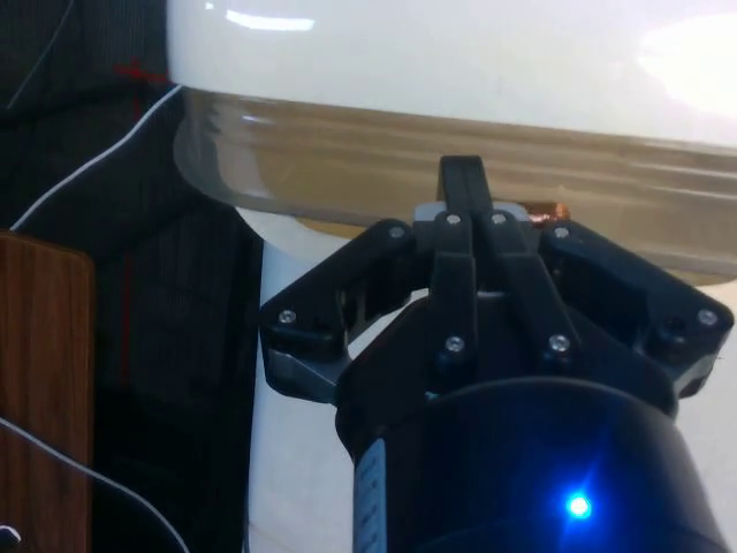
Operator: What's the range from the camera to the surface at (17, 104)? Roughly is fine.
Robot: Seen from the camera, the surface at (17, 104) lies at a depth of 109 centimeters.
Operator: how far between the surface at (17, 104) and the surface at (30, 168)
Roughly is fine.
Robot: The 3D distance between the surface at (17, 104) and the surface at (30, 168) comes to 43 centimeters.
Operator: What's the distance to the surface at (30, 168) from the camera position? Roughly is fine.
Robot: Along the camera's viewing axis, the surface at (30, 168) is 148 centimeters out.
Operator: Tell me the distance from the camera to the surface at (130, 379). Roughly is fine.
Robot: Measured from the camera, the surface at (130, 379) is 170 centimeters away.
Operator: Need depth of the surface at (139, 83) from the camera. Roughly is fine.
Robot: Seen from the camera, the surface at (139, 83) lies at a depth of 136 centimeters.
Operator: Camera-to-surface at (194, 439) range? Roughly is fine.
Robot: By my estimate, the surface at (194, 439) is 172 centimeters from the camera.
Operator: What is the Euclidean distance between the surface at (144, 65) and the surface at (139, 83)? Roughly is fine.
Robot: A straight line from the surface at (144, 65) to the surface at (139, 83) would be 4 centimeters long.
